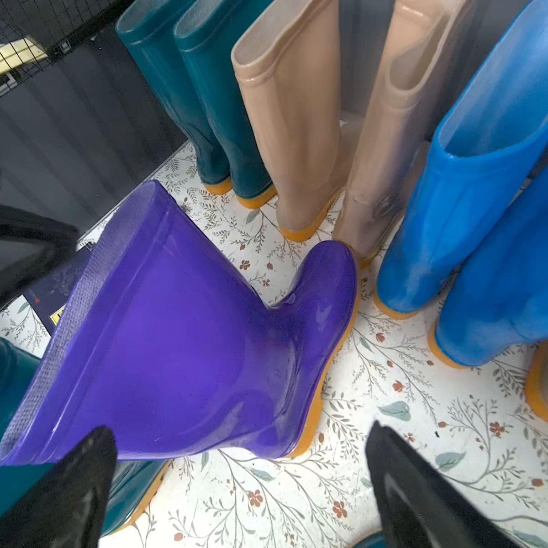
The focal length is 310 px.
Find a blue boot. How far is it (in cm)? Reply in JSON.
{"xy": [494, 132], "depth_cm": 17.4}
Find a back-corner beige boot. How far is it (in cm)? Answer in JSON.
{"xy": [439, 27], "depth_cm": 22.6}
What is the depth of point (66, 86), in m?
0.486
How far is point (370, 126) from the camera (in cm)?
23.7
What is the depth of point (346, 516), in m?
0.312
